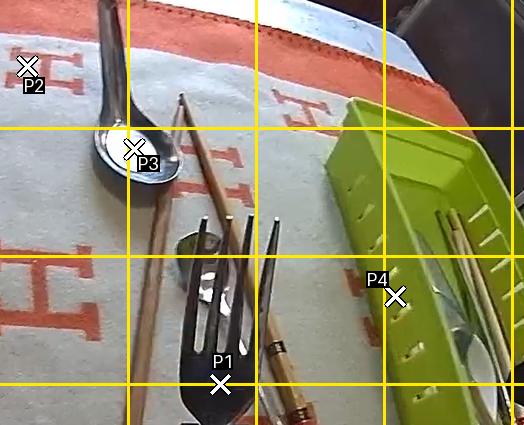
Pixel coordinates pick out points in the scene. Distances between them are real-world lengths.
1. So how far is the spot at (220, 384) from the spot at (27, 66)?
Approximately 0.235 meters
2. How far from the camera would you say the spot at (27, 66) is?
Approximately 0.267 meters
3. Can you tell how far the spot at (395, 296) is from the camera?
Approximately 0.235 meters
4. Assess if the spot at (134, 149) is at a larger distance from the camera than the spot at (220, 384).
Yes
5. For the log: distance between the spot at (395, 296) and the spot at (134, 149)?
Approximately 0.151 meters
